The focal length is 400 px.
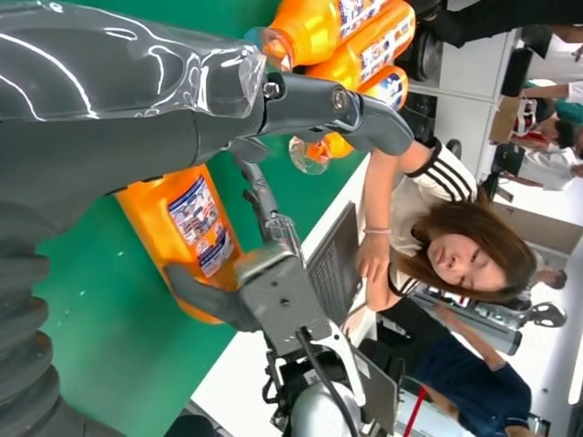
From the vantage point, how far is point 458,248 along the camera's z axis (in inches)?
36.90

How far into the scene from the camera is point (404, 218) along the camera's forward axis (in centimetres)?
102.1

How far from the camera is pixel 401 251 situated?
1069 millimetres

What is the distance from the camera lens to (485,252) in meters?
0.914

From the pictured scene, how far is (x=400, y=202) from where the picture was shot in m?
1.007

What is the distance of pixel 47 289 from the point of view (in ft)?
1.094
